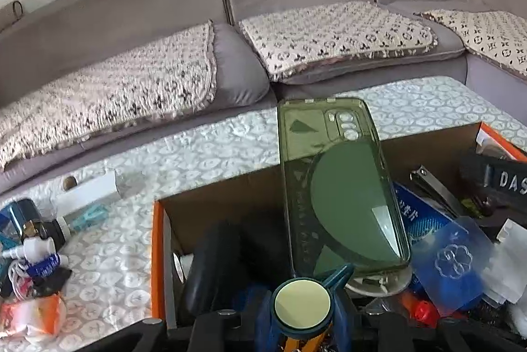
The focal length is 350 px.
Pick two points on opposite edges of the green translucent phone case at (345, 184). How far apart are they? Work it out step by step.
Real span ~ 7.7 cm
Opposite edges: (285, 193), (389, 179)
Span in the image = sqrt((389 - 285)**2 + (193 - 179)**2) = 105 px
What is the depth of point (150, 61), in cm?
99.3
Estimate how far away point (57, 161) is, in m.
0.766
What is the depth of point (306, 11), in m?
1.275
